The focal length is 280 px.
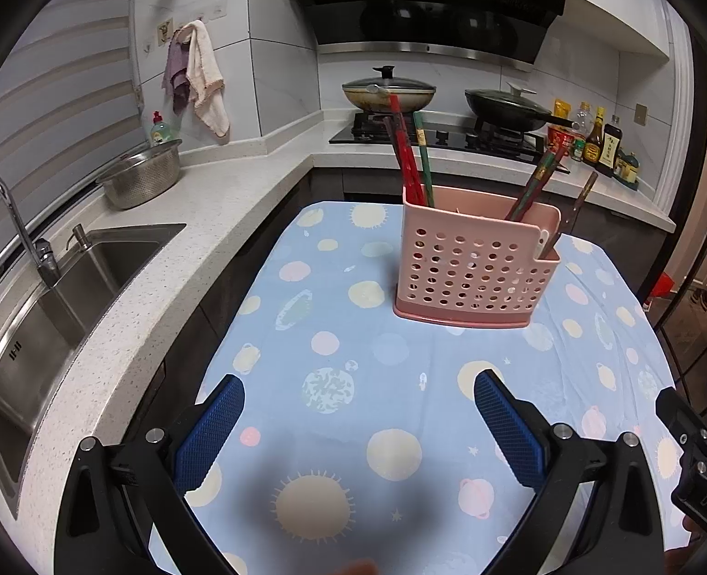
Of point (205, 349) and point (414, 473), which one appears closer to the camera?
point (414, 473)

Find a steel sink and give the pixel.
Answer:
(58, 305)

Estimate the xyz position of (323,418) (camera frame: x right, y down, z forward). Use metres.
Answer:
(-0.028, 0.122, 0.243)

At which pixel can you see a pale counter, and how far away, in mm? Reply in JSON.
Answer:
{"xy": [196, 222], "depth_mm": 425}

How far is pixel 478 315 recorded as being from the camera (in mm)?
312

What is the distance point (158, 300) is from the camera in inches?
11.17

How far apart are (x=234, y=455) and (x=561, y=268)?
0.54m

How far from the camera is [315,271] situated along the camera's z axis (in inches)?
15.81

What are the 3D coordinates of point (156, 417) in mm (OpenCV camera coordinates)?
(-228, 149, 242)

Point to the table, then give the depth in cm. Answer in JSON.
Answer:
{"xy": [402, 452], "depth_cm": 21.7}

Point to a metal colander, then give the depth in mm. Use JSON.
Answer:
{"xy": [143, 179], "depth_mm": 514}

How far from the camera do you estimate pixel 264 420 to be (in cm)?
23.8

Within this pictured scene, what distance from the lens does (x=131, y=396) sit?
0.21 meters

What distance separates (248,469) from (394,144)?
34.4 centimetres

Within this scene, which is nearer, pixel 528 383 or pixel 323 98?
pixel 528 383

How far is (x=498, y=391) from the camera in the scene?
9.0cm

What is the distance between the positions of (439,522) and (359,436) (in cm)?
11.0

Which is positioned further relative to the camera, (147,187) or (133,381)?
(147,187)

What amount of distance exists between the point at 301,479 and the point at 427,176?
0.32 m

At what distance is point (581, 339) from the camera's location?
28.7 cm

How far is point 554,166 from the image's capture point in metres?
0.22
